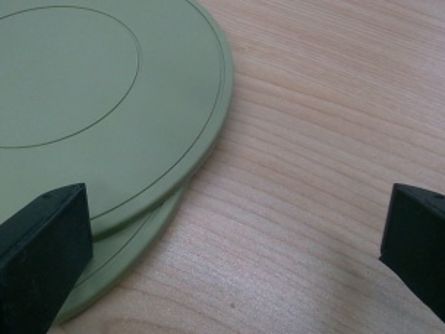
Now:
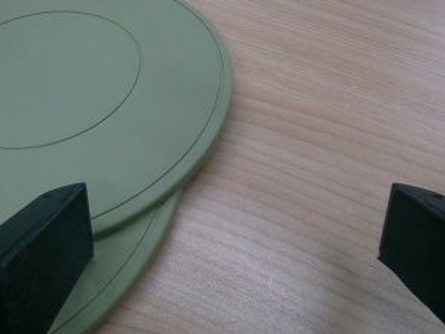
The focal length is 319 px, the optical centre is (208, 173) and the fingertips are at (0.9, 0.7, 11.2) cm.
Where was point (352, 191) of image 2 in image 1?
[360, 173]
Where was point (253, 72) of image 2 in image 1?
[266, 56]
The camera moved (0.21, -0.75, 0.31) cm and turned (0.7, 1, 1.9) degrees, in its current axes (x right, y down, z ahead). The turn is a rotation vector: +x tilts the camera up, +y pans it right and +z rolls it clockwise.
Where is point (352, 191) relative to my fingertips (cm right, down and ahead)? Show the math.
Same point in image 1: (360, 173)
Lens distortion: small
With the camera's turn undone = (360, 173) rotated by (-0.7, -1, -1.9) degrees = (353, 172)
Disparity in y = 172 - 191 = -19 px
Pixels from centre = 172 - 173 = -1 px
Depth = (focal length * move down - pixels from centre * move ahead) / disparity = (319 * (-0.75) - (-1) * 0.31) / (-19) = (-239.25 - (-0.31)) / (-19) = -238.94 / (-19) = 12.6 cm
Right of the camera = (x - centre x) * depth / focal length = (352 - 208) * 12.6 / 319 = 5.7 cm
Down from the camera = (y - centre y) * depth / focal length = (191 - 173) * 12.6 / 319 = 0.7 cm
From the fingertips = (right, down, depth) - fingertips = (5.7, 0.7, 12.6) - (0.9, 0.7, 11.2) = (4.8, 0.0, 1.4) cm
Is that point where the fingertips would close? maybe
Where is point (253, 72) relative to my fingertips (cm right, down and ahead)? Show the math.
Same point in image 1: (266, 56)
Lens distortion: small
With the camera's turn undone = (266, 56) rotated by (-0.7, -1, -1.9) degrees = (256, 59)
Disparity in y = 59 - 72 = -13 px
Pixels from centre = 59 - 173 = -114 px
Depth = (focal length * move down - pixels from centre * move ahead) / disparity = (319 * (-0.75) - (-114) * 0.31) / (-13) = (-239.25 - (-35.34)) / (-13) = -203.91 / (-13) = 15.7 cm
Right of the camera = (x - centre x) * depth / focal length = (253 - 208) * 15.7 / 319 = 2.2 cm
Down from the camera = (y - centre y) * depth / focal length = (72 - 173) * 15.7 / 319 = -5.0 cm
From the fingertips = (right, down, depth) - fingertips = (2.2, -5.0, 15.7) - (0.9, 0.7, 11.2) = (1.3, -5.7, 4.5) cm
Is that point where the fingertips would close? no
